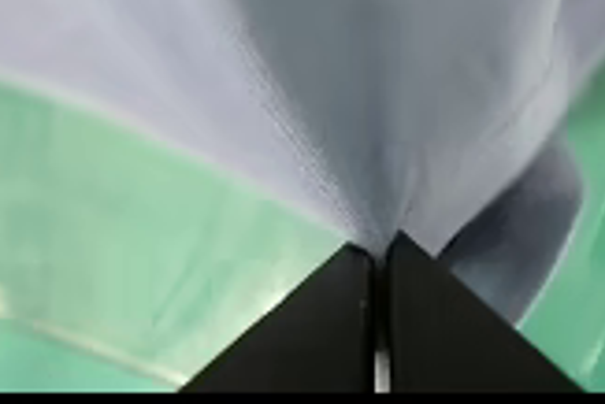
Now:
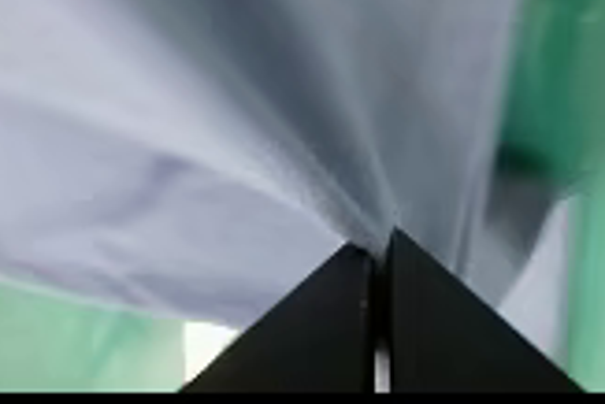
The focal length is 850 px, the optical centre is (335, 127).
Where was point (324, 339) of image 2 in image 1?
on the gripper
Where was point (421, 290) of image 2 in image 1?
on the gripper
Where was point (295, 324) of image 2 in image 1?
on the gripper
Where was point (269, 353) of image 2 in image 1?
on the gripper
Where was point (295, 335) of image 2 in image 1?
on the gripper
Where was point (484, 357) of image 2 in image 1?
on the gripper
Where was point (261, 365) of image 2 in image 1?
on the gripper
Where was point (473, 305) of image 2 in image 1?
on the gripper
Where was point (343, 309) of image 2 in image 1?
on the gripper
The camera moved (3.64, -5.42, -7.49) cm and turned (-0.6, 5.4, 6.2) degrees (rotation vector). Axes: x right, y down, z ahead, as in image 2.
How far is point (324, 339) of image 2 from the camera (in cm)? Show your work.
In image 1: it moves with the camera, so can't triangulate
Depth by eye ≈ 11.9 cm
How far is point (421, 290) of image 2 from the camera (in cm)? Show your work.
In image 1: it moves with the camera, so can't triangulate
Depth by eye ≈ 13.8 cm
